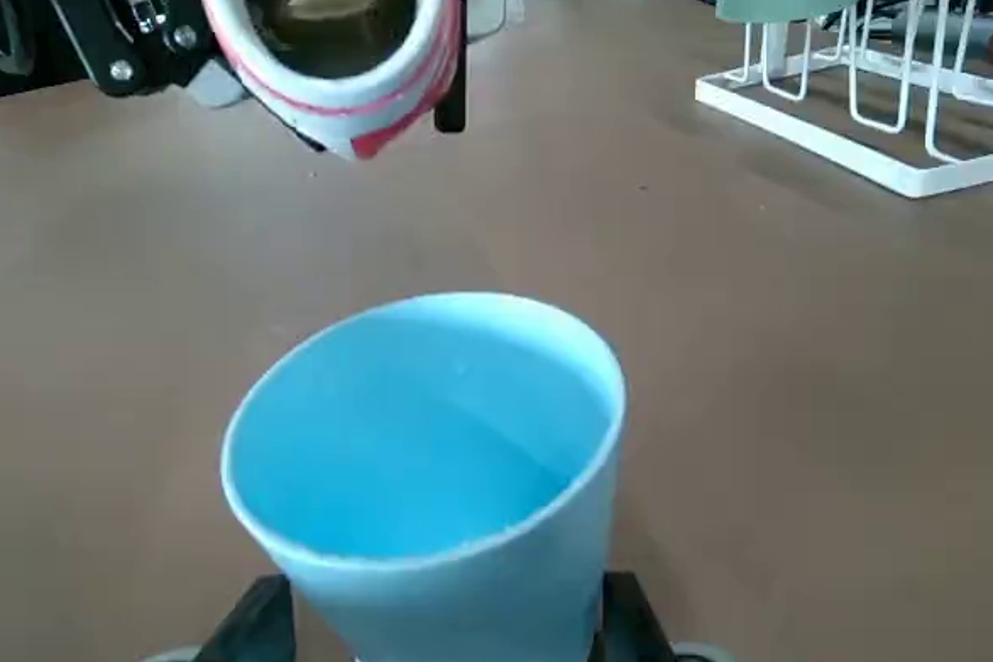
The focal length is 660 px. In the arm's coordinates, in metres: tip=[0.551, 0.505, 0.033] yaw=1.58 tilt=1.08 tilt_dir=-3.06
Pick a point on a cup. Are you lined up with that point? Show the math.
Cup: at (437, 495)
Going straight down, the gripper lands at: (470, 651)
Offset right in the picture ≈ -0.004 m
Offset up in the picture ≈ 0.024 m
Picture right, in the arm's axes = (cos(yaw), sin(yaw)) = (cos(1.58), sin(1.58)) = (-0.009, 1.000)
Picture up, in the arm's axes = (-sin(yaw), cos(yaw)) = (-1.000, -0.009)
Move = offset right × picture right + offset up × picture up = -0.004 × (-0.009, 1.000) + 0.024 × (-1.000, -0.009) = (-0.024, -0.004) m
New position = tip + move = (0.551, 0.505) + (-0.024, -0.004) = (0.527, 0.501) m
Distance to move = √((-0.024)² + (-0.004)²) = 0.024 m
Lined up (within 0.02 m)? 0.024 ≥ 0.02, so no
